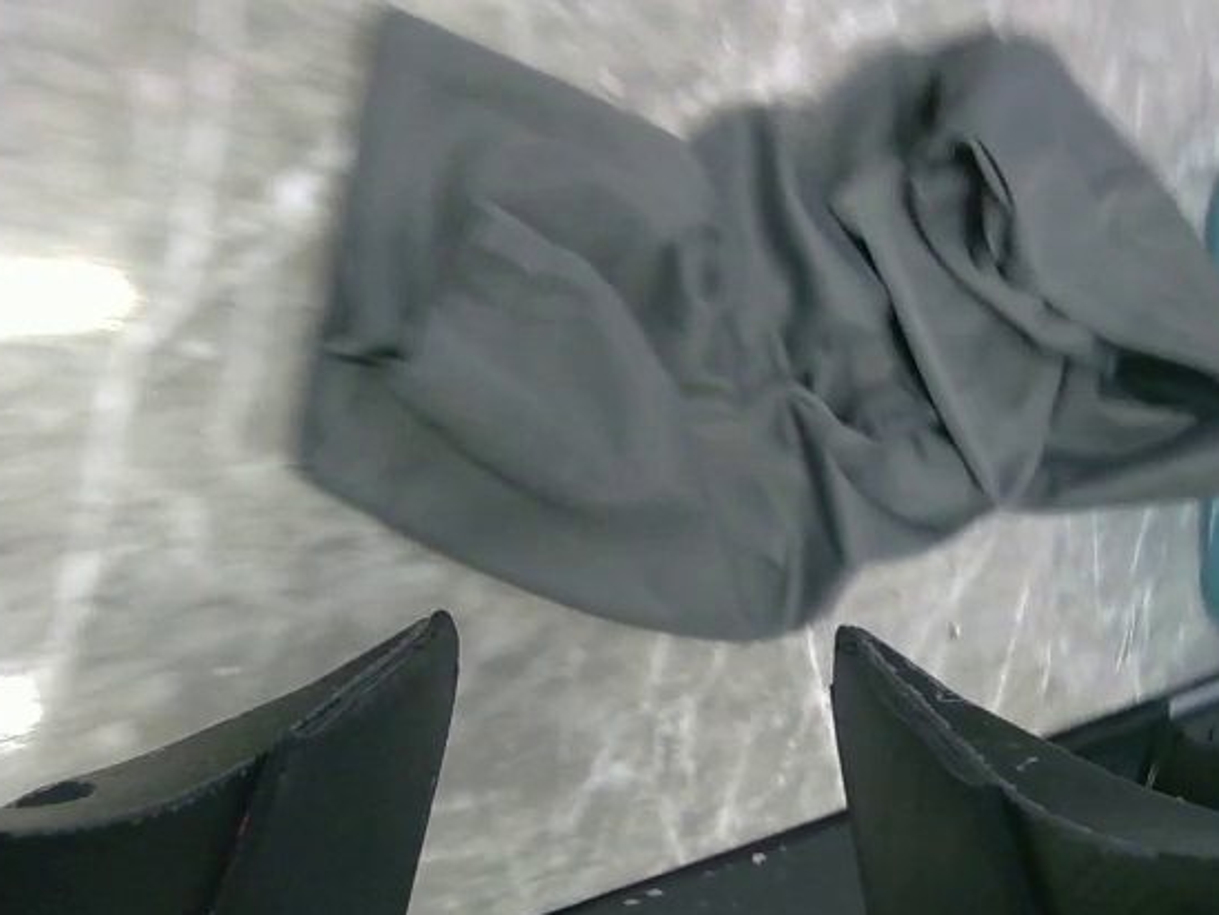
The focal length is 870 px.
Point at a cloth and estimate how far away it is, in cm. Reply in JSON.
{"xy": [651, 376], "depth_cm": 31.9}
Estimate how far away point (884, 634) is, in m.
0.413
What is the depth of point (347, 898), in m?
0.103
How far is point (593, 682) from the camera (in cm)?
33.7
